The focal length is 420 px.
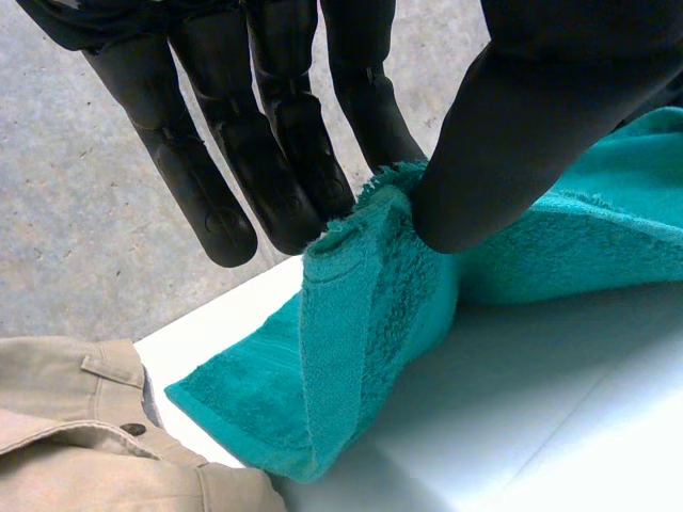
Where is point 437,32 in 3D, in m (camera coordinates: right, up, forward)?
(0.189, 0.455, 0.832)

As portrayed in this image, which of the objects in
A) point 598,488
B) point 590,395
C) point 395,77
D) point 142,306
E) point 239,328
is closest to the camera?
point 598,488

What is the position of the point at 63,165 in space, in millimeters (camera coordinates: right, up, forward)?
(-365, 123, 543)

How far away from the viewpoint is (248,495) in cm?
19.8

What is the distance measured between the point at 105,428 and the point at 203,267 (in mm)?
454

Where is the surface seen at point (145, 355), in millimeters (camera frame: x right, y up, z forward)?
(-249, -122, 526)

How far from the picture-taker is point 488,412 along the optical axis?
220 mm

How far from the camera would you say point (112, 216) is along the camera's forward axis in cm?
57.7

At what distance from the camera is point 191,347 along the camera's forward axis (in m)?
0.486

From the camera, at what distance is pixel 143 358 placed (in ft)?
1.693

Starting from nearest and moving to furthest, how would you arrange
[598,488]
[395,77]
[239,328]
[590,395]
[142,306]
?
1. [598,488]
2. [590,395]
3. [239,328]
4. [142,306]
5. [395,77]

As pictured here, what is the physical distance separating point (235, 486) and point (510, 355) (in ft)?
0.551

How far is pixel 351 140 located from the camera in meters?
0.757

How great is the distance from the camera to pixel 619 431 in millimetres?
187

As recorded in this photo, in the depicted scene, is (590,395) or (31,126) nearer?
(590,395)

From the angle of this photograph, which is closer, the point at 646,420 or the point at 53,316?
the point at 646,420

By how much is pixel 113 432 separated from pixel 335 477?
0.375 feet

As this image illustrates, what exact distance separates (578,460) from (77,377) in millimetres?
357

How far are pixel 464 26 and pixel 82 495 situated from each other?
38.45 inches

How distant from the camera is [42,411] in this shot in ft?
0.979

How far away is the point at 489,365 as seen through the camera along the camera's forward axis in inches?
9.78

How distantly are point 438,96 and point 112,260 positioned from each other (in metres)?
0.669

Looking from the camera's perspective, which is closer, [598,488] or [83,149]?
[598,488]
